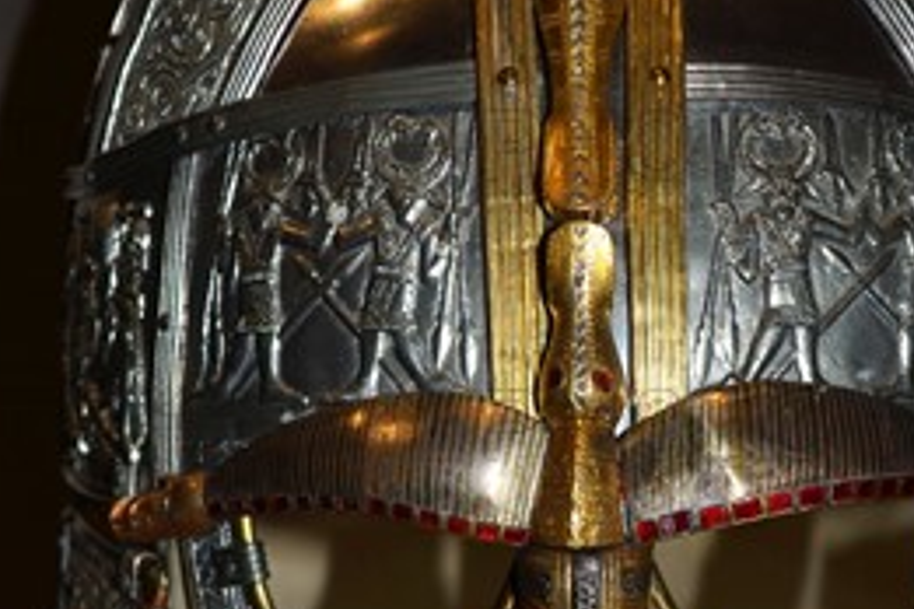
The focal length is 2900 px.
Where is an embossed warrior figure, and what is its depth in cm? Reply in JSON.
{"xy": [400, 253], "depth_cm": 51.7}
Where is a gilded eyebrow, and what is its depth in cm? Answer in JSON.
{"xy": [365, 470], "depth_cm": 49.7}
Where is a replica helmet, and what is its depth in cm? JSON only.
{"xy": [593, 435], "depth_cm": 50.2}
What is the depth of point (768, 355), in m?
0.517
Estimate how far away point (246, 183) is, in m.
0.531
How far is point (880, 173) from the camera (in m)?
0.528
